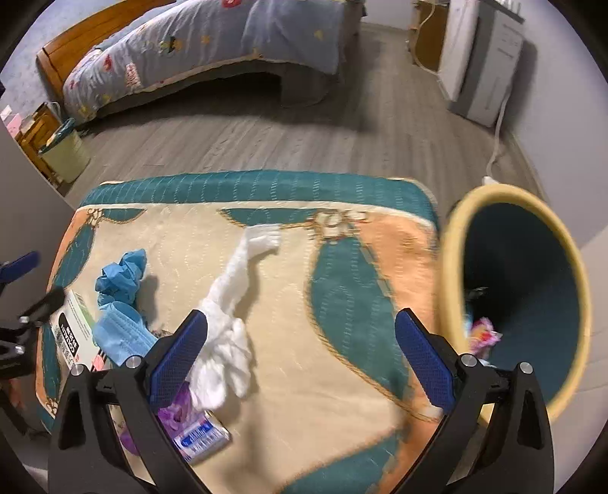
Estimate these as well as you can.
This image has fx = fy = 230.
- What distance is the spot at pixel column 333, row 60 from the camera at?
[1] 103.4 centimeters
[2] 213.9 centimeters
[3] 24.2 centimeters
[4] 50.0 centimeters
- 4
- How far is the spot at pixel column 141, row 230 located from the spot at pixel column 329, row 293?
[1] 21.1 centimeters
[2] 9.9 centimeters
- 1
- What distance separates the small packet at column 201, row 437 from the camera?
[1] 110.0 centimeters
[2] 24.9 centimeters
[3] 52.4 centimeters
[4] 11.9 centimeters
- 4
- What's farther from the viewpoint: the spot at pixel column 357, row 436 or the blue glove at column 122, row 276?
[1] the spot at pixel column 357, row 436
[2] the blue glove at column 122, row 276
- 2
- Say which is nearer to the lens: the spot at pixel column 329, row 293 or the white tissue at column 219, row 326.
[1] the white tissue at column 219, row 326
[2] the spot at pixel column 329, row 293
- 1
- Of the spot at pixel column 141, row 230 and the spot at pixel column 396, row 282, is the latter farther from the camera?
[1] No
[2] Yes
- 1
